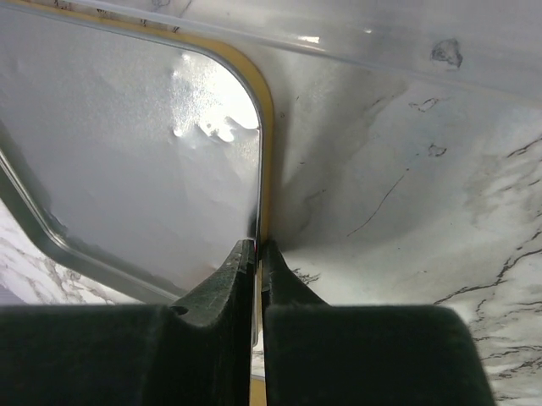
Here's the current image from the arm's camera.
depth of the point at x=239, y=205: 138 mm.
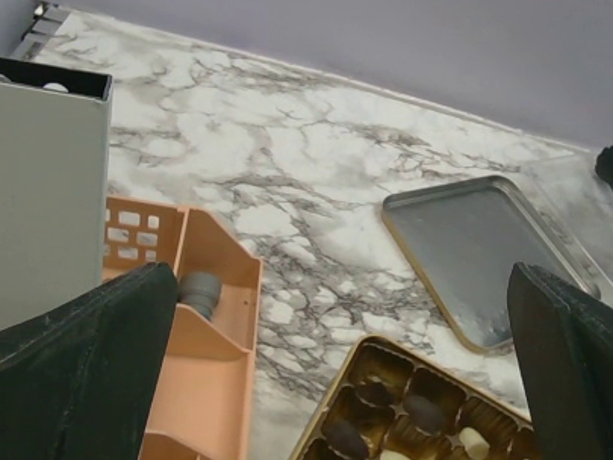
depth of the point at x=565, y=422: 105 mm.
